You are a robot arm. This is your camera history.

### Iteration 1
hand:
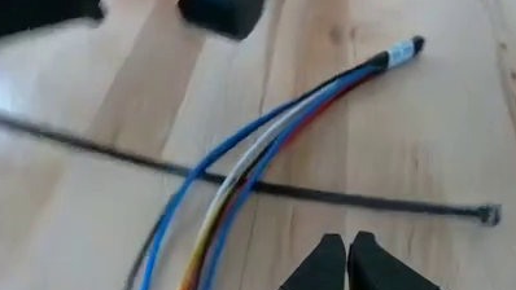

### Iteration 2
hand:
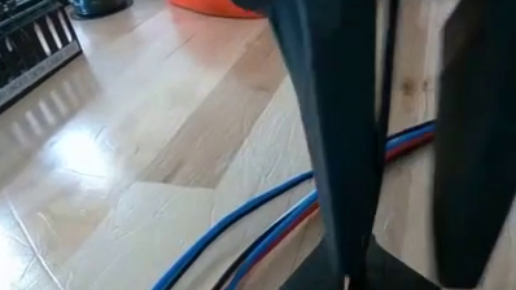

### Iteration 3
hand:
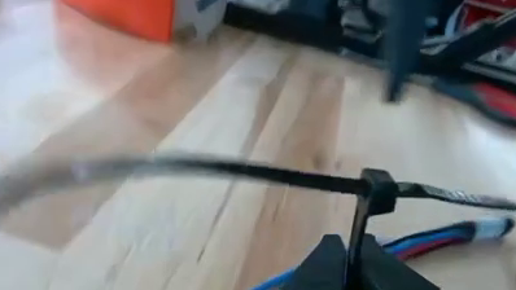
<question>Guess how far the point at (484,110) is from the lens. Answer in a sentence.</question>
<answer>The range from the camera to the point at (484,110) is 35.2 cm.</answer>
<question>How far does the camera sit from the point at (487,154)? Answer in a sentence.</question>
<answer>The camera is separated from the point at (487,154) by 28.1 cm.</answer>
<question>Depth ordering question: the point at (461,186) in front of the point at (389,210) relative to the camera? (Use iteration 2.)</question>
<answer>Yes.</answer>
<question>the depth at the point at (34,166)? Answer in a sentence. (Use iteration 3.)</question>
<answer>The point at (34,166) lies at roughly 18.4 cm from the camera.</answer>
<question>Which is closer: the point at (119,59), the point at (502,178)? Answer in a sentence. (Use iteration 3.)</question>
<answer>From the camera's viewpoint, the closer of the point at (119,59) and the point at (502,178) is the point at (502,178).</answer>
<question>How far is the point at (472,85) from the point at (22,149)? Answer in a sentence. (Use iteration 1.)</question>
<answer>The distance of the point at (472,85) from the point at (22,149) is about 23.5 cm.</answer>
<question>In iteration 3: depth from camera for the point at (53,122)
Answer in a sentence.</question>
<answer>As far as I can tell, the point at (53,122) is 21.7 cm from the camera.</answer>
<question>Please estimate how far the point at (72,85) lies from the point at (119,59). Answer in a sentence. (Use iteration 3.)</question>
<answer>The distance of the point at (72,85) from the point at (119,59) is about 5.3 cm.</answer>
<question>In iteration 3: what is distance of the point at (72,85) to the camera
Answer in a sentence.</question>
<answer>The range from the camera to the point at (72,85) is 25.8 cm.</answer>
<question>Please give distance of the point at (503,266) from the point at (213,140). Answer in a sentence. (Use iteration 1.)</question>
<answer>Going straight from the point at (503,266) to the point at (213,140) covers 14.0 cm.</answer>
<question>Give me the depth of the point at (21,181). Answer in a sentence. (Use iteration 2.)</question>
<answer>Looking through the camera, the point at (21,181) is about 23.5 cm away.</answer>
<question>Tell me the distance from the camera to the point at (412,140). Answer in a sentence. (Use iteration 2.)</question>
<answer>The point at (412,140) appears at a camera distance of 19.9 cm.</answer>
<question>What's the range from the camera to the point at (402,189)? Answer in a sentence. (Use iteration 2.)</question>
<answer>Seen from the camera, the point at (402,189) lies at a depth of 17.6 cm.</answer>
